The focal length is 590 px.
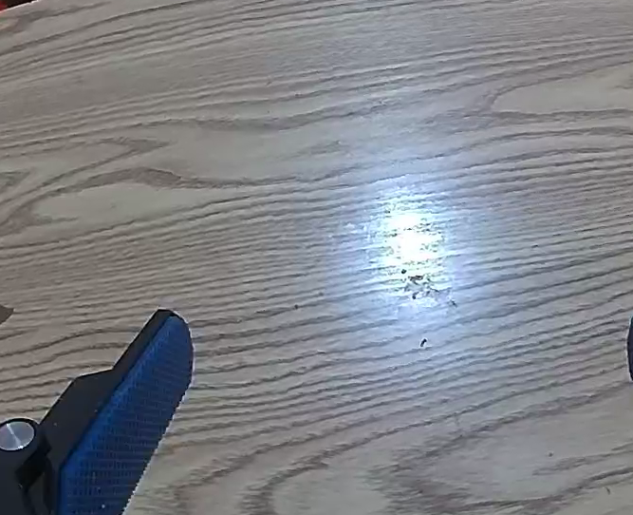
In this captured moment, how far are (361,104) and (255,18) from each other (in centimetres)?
10.5

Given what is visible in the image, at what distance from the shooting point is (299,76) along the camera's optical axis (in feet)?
1.011

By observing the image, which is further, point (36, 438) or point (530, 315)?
point (530, 315)

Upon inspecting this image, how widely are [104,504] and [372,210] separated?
0.193m

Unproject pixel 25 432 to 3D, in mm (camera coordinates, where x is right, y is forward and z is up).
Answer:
(-46, 81, -29)

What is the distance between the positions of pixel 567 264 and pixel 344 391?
10.6 cm

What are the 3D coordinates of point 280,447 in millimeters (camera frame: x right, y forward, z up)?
(-15, 207, -70)

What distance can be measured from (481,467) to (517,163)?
5.60 inches

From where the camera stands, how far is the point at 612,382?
7.86 inches

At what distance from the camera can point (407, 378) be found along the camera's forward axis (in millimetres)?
214

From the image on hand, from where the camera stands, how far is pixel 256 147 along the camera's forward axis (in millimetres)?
284

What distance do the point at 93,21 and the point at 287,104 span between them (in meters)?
0.178

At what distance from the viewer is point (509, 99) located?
0.927 ft

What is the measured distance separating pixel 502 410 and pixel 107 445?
6.10 inches

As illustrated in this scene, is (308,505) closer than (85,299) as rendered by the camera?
Yes

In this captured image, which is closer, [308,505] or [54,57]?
[308,505]

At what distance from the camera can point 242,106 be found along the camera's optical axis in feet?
0.987

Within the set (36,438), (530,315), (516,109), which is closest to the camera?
(36,438)

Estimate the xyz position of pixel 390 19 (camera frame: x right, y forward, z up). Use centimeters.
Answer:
(4.3, 32.8, 14.2)

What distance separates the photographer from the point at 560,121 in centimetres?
27.1

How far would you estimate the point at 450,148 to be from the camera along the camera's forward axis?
0.270m

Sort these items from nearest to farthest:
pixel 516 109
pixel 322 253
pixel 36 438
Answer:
pixel 36 438 → pixel 322 253 → pixel 516 109

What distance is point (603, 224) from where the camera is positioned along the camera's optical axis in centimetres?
23.6
